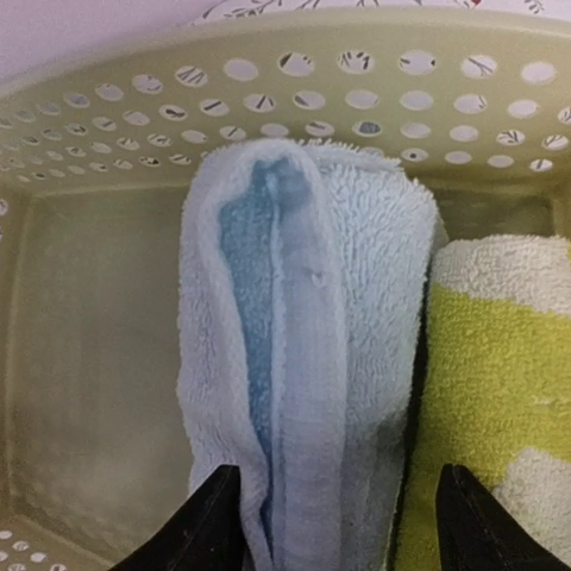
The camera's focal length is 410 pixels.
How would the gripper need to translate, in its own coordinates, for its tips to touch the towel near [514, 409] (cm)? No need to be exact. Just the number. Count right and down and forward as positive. (+4, -2, +0)
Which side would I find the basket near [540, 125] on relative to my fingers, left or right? right
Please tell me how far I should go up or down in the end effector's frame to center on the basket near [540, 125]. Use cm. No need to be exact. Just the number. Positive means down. -8
